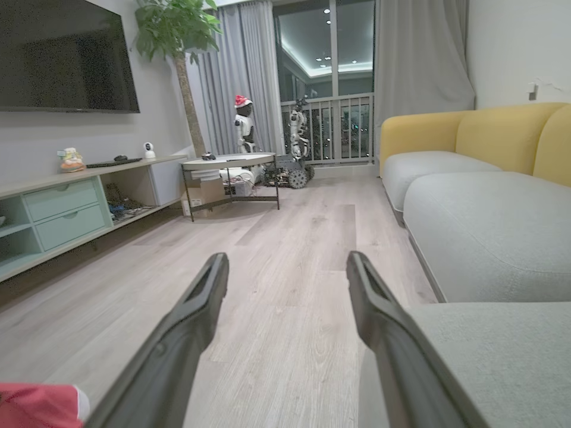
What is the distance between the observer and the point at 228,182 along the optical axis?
2835mm

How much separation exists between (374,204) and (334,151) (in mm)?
1698

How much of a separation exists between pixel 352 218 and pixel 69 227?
5.629 ft

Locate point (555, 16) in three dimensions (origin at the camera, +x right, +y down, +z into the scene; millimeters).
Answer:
(1622, -1187, 1712)

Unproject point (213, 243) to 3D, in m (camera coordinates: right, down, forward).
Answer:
(-0.450, 0.187, 1.882)

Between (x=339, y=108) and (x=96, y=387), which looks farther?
(x=339, y=108)

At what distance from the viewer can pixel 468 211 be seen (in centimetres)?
92.8

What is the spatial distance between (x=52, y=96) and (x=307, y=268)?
180.8cm

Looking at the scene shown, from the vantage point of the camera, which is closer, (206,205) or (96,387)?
(96,387)

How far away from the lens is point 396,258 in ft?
4.726

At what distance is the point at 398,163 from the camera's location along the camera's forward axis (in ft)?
6.914

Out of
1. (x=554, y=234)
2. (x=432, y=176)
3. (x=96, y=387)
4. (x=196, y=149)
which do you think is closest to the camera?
(x=554, y=234)

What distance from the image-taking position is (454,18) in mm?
3014

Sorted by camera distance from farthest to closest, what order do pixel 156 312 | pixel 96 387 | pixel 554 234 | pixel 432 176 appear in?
pixel 432 176 > pixel 156 312 > pixel 96 387 > pixel 554 234

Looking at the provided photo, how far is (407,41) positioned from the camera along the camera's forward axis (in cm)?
316.0

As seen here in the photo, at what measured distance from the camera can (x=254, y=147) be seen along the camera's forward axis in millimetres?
3543

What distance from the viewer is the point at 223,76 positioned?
3560mm

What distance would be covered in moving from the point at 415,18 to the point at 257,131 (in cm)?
211.0

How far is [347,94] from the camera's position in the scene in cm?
373.2

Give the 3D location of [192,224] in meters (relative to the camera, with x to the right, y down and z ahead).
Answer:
(-0.715, 0.087, 2.301)

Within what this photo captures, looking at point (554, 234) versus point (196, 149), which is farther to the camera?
point (196, 149)

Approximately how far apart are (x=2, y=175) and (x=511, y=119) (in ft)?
9.180

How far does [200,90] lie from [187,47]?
615 millimetres
